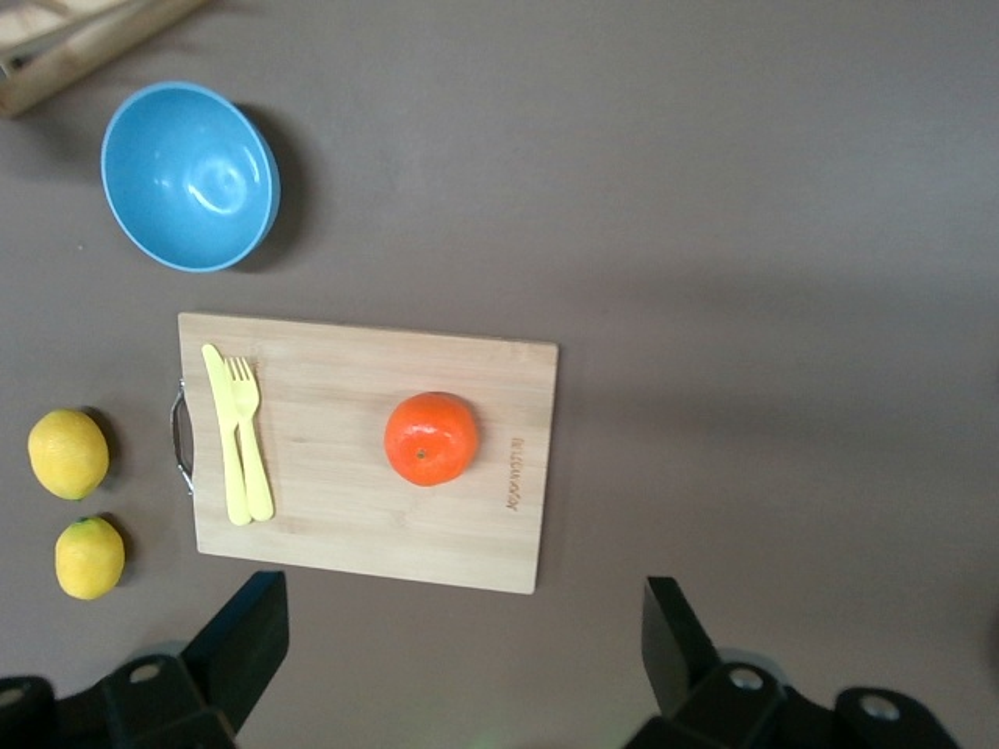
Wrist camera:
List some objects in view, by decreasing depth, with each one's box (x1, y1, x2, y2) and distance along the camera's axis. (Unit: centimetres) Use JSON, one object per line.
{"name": "yellow lemon", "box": [55, 516, 125, 601], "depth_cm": 57.3}
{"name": "yellow knife", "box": [201, 343, 251, 526], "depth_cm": 56.5}
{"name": "yellow lemon", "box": [28, 409, 109, 501], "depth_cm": 53.6}
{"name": "yellow fork", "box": [226, 357, 275, 521], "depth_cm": 53.4}
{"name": "wooden cutting board", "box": [178, 314, 557, 593], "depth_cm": 53.1}
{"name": "blue bowl", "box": [101, 81, 279, 272], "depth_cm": 48.5}
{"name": "red tomato", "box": [384, 392, 479, 487], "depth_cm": 47.6}

